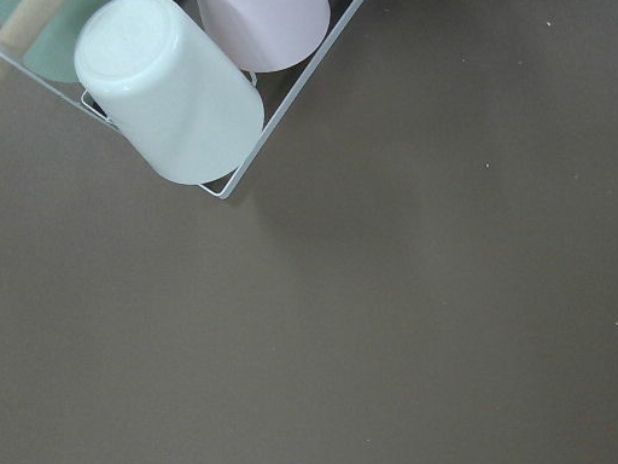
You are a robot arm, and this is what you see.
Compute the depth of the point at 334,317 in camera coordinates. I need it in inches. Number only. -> 15.4
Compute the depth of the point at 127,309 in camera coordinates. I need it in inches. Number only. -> 16.2
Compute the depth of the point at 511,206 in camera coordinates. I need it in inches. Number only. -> 15.0
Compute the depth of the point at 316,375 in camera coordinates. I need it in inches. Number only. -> 15.3
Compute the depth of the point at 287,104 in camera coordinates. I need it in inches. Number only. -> 16.0
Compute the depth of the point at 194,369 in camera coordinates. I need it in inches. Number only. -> 15.7
